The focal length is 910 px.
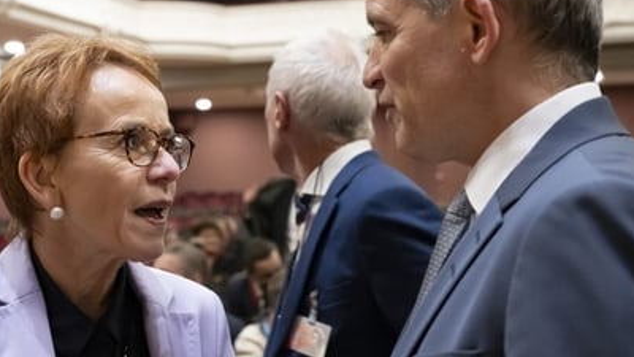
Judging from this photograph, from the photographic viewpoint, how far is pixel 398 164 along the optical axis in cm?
1401

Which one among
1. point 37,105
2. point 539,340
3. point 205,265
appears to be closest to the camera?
point 539,340

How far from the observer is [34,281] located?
1331mm

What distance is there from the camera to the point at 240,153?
1881cm

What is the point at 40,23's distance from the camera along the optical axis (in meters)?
10.5

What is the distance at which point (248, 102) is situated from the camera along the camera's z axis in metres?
18.1

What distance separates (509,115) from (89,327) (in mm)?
734

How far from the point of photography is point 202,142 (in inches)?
750

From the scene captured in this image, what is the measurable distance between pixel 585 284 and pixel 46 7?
408 inches

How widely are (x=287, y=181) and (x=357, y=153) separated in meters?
4.38

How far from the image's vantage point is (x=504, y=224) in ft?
2.92

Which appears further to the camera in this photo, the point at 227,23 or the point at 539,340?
the point at 227,23

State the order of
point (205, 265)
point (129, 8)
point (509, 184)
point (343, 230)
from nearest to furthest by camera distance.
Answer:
point (509, 184) < point (343, 230) < point (205, 265) < point (129, 8)

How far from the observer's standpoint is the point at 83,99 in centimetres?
131

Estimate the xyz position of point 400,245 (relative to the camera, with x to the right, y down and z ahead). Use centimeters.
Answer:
(16, 13, 175)

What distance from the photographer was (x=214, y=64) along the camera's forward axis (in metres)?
14.3

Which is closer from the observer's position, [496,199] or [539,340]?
[539,340]

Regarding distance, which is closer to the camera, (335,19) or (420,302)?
(420,302)

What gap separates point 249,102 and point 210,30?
4750 millimetres

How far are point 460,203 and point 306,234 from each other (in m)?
0.88

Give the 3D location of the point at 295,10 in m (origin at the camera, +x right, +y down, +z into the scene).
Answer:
(-0.31, -2.43, 13.07)

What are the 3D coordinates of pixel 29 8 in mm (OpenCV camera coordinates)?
(-3223, -1900, 10047)

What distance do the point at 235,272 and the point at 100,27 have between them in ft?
24.4
